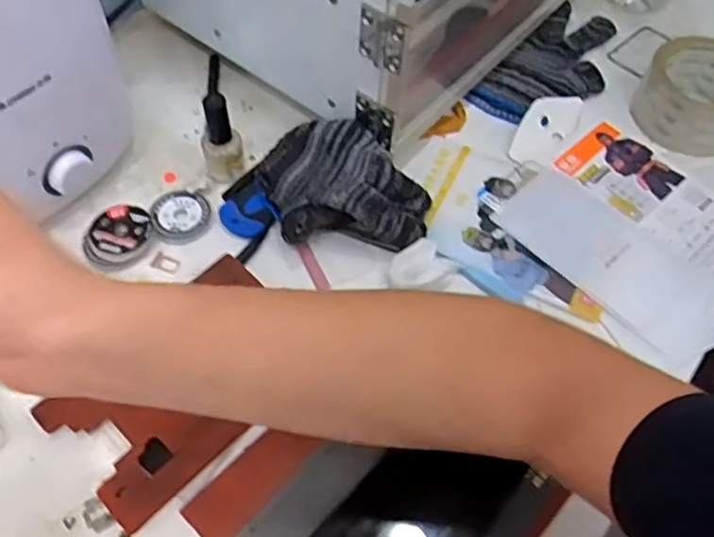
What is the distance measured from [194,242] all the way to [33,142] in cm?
13.1

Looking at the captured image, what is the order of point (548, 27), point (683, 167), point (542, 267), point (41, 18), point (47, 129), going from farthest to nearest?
point (548, 27)
point (683, 167)
point (542, 267)
point (47, 129)
point (41, 18)

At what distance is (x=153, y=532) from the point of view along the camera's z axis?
403 millimetres

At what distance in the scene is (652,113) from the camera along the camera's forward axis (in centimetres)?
58.1

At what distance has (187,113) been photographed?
0.592 metres

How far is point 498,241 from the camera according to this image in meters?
0.522

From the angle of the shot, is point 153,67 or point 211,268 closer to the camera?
point 211,268

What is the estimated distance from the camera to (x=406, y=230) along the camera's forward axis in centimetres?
49.8

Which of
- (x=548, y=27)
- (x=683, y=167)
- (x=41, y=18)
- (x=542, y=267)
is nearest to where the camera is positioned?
(x=41, y=18)

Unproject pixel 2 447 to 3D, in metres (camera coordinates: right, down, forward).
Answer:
(-0.228, 0.115, 0.425)

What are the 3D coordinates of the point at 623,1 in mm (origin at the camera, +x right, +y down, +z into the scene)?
(284, -284, 704)

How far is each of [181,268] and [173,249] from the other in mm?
21

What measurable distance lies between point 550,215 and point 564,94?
15.4cm

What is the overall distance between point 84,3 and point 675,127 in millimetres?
482

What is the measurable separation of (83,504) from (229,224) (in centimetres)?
22.2

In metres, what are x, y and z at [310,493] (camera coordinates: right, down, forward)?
(-0.029, 0.138, 0.406)

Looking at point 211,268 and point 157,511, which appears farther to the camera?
point 211,268

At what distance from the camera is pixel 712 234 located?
1.719 feet

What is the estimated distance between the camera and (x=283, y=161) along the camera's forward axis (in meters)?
0.505

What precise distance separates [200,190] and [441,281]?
0.207m

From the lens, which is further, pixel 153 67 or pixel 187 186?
pixel 153 67

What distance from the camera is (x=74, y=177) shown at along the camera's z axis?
0.486m

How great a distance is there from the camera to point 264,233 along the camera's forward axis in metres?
0.520
